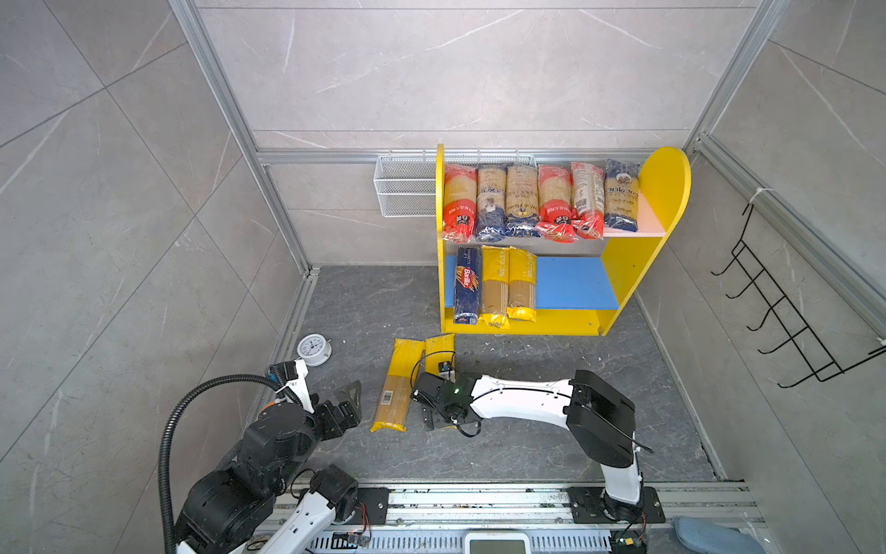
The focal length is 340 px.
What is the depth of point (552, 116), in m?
0.863
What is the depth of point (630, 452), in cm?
47.9
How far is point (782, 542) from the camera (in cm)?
71.1
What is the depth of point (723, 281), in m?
0.848
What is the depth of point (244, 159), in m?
0.908
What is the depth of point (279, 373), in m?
0.511
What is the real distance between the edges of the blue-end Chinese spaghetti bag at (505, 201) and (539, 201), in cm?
7.5
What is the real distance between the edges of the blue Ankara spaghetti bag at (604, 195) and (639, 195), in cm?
7.9
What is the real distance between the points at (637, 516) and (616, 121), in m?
0.915
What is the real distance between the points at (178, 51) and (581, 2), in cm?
115.7
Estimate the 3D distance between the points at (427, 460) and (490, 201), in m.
0.633
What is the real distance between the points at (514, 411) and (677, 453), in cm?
56.4
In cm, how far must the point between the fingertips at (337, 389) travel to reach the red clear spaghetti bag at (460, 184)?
52.4
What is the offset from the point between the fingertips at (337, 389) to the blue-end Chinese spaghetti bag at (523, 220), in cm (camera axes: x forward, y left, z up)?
6.4, -36.7, 33.6
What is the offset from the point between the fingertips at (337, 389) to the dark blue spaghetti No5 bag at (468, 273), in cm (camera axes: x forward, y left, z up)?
31.9, -26.7, 24.2
